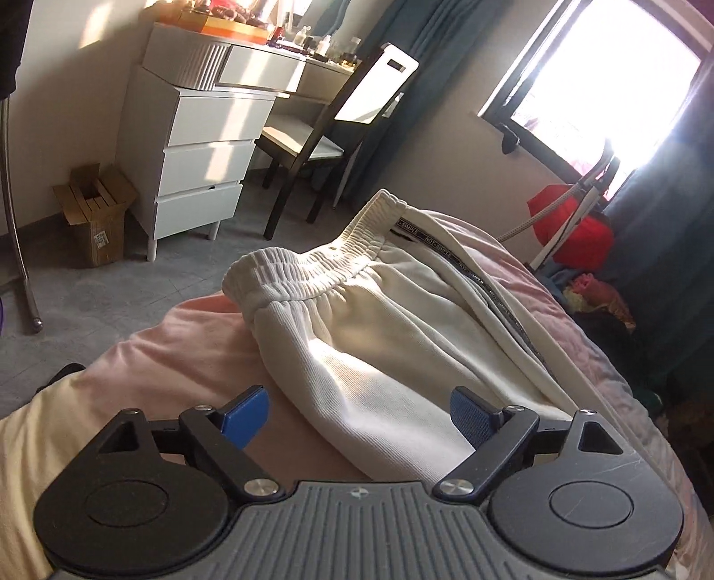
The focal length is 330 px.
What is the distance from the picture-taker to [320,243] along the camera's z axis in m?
1.539

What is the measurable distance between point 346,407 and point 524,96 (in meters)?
1.882

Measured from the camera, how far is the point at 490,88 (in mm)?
1321

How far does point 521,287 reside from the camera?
1.845 ft

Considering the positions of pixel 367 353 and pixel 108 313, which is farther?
pixel 108 313

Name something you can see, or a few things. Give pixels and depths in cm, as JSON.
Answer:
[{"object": "pastel bed cover", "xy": [187, 357], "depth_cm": 21.3}, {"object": "cardboard box", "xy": [96, 214], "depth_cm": 72.3}, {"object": "ribbed elastic waistband", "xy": [312, 263], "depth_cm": 26.6}, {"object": "dark chair", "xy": [312, 147], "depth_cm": 109.5}]

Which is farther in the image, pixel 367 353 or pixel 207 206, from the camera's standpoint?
pixel 207 206

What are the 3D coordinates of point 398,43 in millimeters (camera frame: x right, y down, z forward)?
(192, -1387, 1305)

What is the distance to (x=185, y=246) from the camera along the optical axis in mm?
1111

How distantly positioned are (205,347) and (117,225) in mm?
938

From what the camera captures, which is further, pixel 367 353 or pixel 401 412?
pixel 367 353

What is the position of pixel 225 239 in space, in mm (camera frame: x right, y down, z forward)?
(-550, -287, 1243)

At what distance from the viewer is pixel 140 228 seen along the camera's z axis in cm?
103.1

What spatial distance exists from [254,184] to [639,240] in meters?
1.954

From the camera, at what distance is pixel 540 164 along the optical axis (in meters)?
1.347

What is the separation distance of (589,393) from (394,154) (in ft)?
5.390

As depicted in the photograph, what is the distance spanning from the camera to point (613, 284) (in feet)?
4.085

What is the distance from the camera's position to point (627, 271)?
3.930 ft
